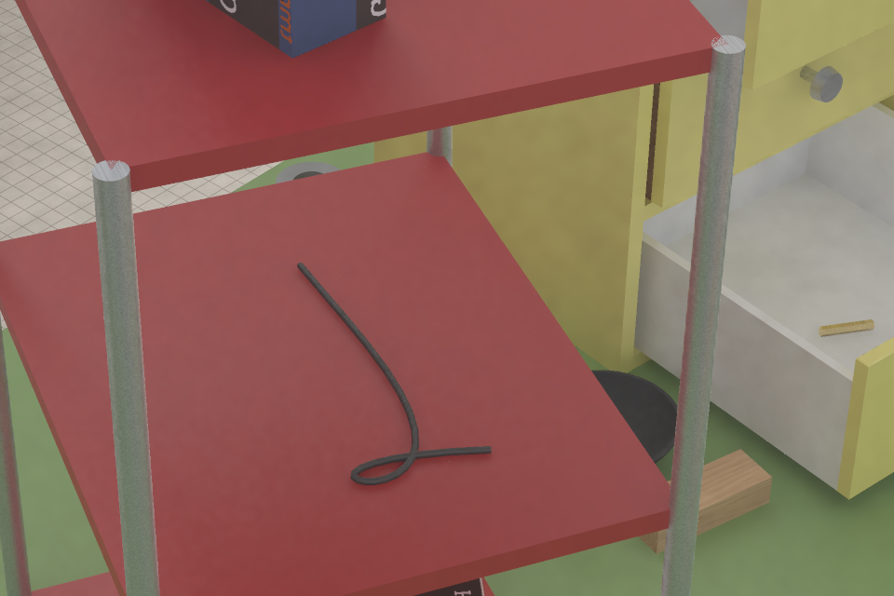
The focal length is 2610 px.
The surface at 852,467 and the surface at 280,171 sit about 0.61 m from each other.
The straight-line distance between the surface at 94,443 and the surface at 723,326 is 0.61 m.
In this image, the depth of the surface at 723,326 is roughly 1.92 m.
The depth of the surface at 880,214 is 2.15 m.
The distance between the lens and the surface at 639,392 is 1.97 m.
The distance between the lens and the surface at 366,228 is 1.63 m.
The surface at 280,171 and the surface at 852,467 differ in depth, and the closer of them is the surface at 852,467.
